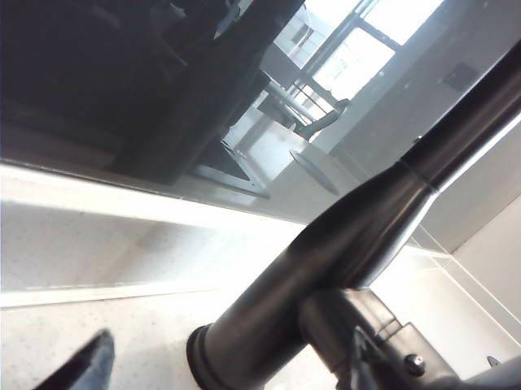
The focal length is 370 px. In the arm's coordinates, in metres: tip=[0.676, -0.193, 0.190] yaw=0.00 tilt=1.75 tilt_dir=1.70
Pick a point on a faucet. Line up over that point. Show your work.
Faucet: pixel (350, 236)
Spot straight below the gripper: below the image
Gap right in the image ≈ 0.037 m
Gap up in the image ≈ 0.073 m
Image right, in the arm's axes = (cos(yaw), sin(yaw)) = (cos(0.00), sin(0.00)) = (1.000, 0.000)
Image up, in the arm's axes = (-sin(yaw), cos(yaw)) = (0.000, 1.000)
Move = gap right × image right + gap up × image up = 0.037 × (1.000, 0.000) + 0.073 × (0.000, 1.000) = (0.037, 0.073) m
Target = tip + move = (0.676, -0.193) + (0.037, 0.073) = (0.713, -0.120) m
Distance to move = √(0.037² + 0.073²) = 0.082 m
Already lined up (within 0.02 m)? 0.082 ≥ 0.02, so no
